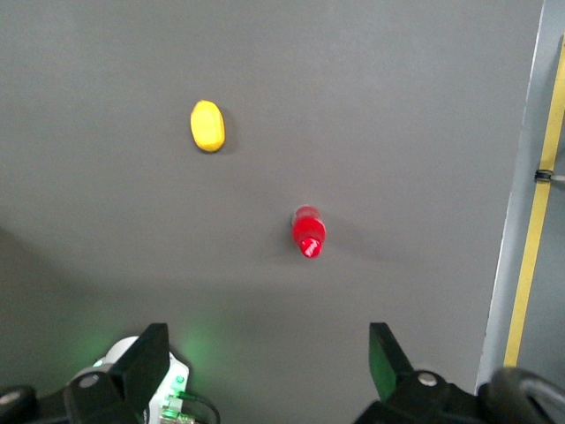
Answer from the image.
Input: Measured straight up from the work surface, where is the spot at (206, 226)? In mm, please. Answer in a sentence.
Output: Its height is 0 mm.
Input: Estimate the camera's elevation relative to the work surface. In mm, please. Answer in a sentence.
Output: The camera is at 607 mm.
